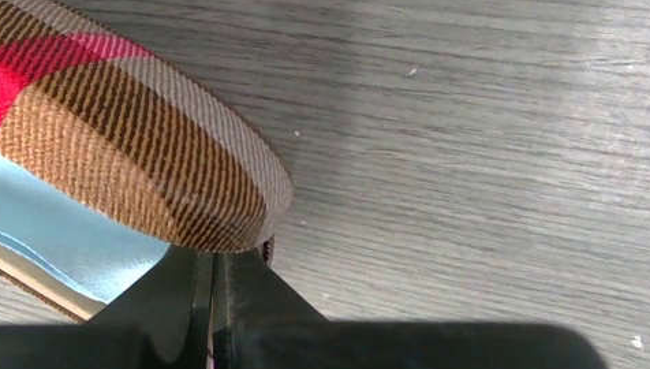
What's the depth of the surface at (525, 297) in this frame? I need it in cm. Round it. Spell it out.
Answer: Sixteen centimetres.
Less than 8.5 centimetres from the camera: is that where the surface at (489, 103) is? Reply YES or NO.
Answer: NO.
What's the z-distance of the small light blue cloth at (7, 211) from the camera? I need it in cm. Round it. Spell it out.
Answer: Fifteen centimetres.
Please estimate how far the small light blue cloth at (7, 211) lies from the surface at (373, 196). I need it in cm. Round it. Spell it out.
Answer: Ten centimetres.
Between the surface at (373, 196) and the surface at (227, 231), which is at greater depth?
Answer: The surface at (373, 196).
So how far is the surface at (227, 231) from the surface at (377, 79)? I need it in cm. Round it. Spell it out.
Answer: Seven centimetres.
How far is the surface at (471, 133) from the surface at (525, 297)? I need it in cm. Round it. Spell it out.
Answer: Five centimetres.
